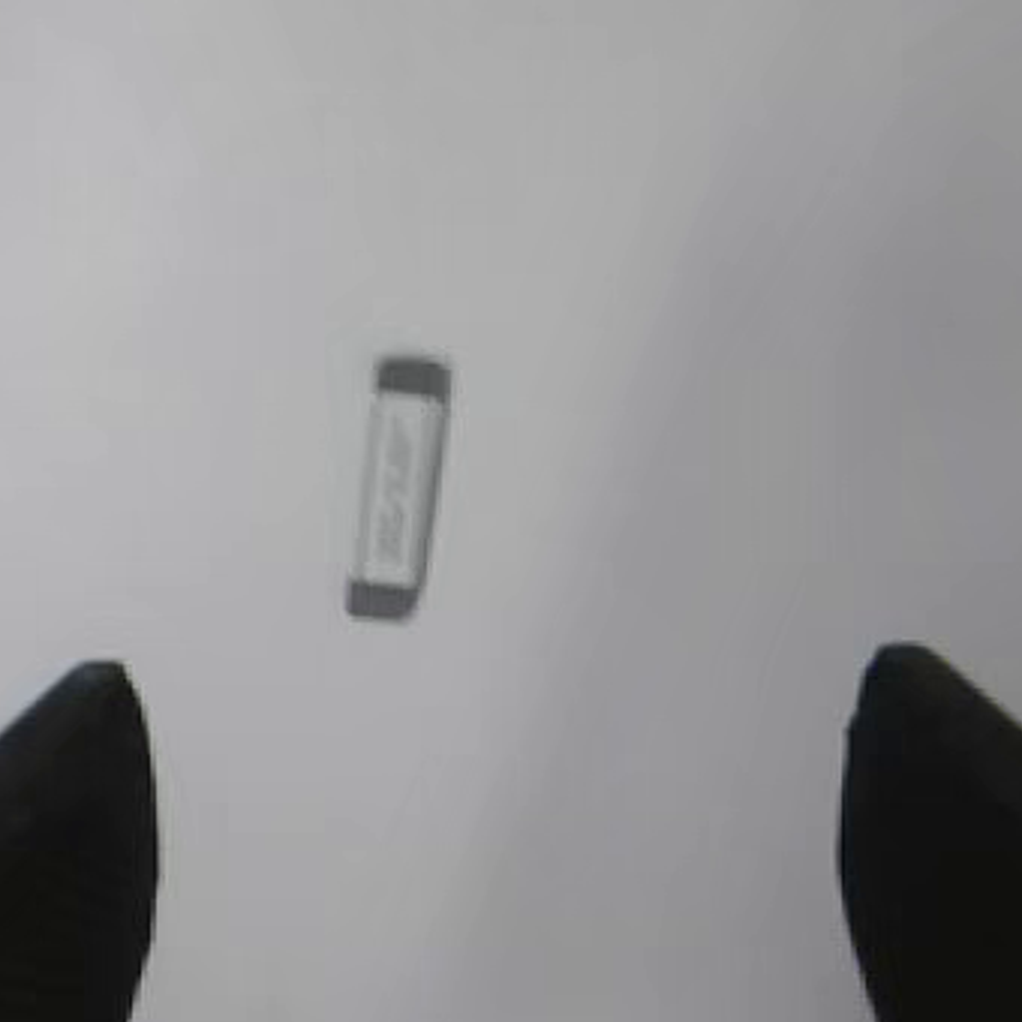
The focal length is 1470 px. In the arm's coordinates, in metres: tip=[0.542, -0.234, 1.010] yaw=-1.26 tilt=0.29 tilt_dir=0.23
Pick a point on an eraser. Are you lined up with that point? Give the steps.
Eraser: at (413, 386)
Going straight down, the gripper lands at: (466, 438)
Offset right in the picture ≈ -0.013 m
Offset up in the picture ≈ 0.013 m
Picture right, in the arm's axes = (cos(yaw), sin(yaw)) = (cos(-1.26), sin(-1.26)) = (0.306, -0.952)
Picture up, in the arm's axes = (-sin(yaw), cos(yaw)) = (0.952, 0.306)
Move = offset right · picture right + offset up · picture up = -0.013 · (0.306, -0.952) + 0.013 · (0.952, 0.306) = (0.008, 0.016) m
Goal = tip + move = (0.542, -0.234) + (0.008, 0.016) = (0.550, -0.218) m
Length of the move = √(0.008² + 0.016²) = 0.018 m
Lined up (within 0.02 m)? 0.018 < 0.02, so yes
